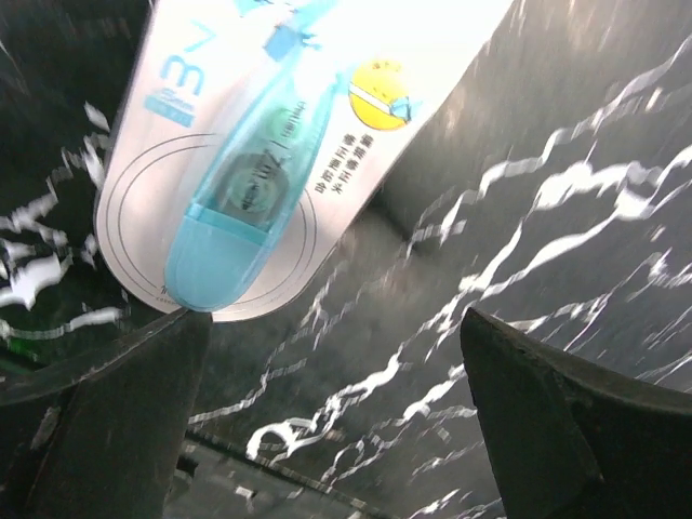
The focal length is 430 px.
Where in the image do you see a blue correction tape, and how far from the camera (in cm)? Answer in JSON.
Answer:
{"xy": [244, 184], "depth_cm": 10.8}

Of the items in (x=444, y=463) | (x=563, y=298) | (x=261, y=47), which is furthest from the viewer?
(x=444, y=463)

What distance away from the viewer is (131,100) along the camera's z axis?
0.367ft

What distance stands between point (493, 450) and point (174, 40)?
13.7cm

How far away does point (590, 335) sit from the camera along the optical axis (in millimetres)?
203

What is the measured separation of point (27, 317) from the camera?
146 mm

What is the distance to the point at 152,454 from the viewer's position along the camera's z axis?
0.107 m

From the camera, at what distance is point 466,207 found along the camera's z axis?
0.152 m

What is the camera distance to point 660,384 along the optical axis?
23.7 centimetres

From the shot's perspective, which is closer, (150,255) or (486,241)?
(150,255)

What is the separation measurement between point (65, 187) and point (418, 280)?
0.124m

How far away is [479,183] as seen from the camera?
0.483ft

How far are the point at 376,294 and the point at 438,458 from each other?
0.428ft

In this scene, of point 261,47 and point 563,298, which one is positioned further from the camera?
point 563,298

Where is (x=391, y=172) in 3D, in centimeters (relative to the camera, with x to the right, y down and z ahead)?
(1.8, -3.0, 13.9)

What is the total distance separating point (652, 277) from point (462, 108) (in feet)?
0.422

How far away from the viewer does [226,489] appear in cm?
22.6

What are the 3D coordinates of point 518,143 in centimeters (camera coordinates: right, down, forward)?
(6.1, -4.0, 14.1)
